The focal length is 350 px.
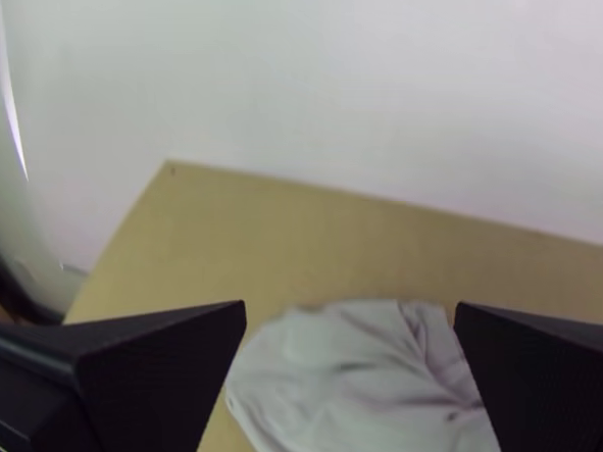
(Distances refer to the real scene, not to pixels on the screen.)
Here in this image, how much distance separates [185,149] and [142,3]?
8.97 inches

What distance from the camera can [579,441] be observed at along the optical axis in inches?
1.57

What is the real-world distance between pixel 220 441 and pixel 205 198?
0.308m

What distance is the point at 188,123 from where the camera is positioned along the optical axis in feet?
1.552

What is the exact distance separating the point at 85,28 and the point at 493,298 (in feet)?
2.202

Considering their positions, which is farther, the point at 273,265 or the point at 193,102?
the point at 193,102

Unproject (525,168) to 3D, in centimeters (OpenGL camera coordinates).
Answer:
(33.0, 8.6, -44.3)

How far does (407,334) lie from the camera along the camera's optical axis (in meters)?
0.337

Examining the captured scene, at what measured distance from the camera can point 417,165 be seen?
0.473 metres

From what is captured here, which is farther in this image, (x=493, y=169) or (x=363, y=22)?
(x=493, y=169)

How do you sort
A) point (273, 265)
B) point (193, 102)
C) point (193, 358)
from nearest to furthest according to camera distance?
point (193, 358) → point (273, 265) → point (193, 102)

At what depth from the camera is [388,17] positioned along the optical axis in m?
0.346

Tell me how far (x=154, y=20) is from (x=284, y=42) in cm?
17.9

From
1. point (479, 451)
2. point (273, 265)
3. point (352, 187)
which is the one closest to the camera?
point (479, 451)

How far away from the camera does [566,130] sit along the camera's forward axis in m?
0.387

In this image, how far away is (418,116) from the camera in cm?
42.4

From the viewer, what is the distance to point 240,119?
46.1cm

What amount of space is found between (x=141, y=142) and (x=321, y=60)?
0.304 m

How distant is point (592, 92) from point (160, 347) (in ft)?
1.806

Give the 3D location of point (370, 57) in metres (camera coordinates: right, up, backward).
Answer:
(0.078, 0.202, -0.383)

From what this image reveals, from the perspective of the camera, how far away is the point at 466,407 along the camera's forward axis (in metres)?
0.281

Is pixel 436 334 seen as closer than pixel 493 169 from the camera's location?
Yes

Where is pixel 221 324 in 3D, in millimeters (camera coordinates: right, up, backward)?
(-22, -26, -91)
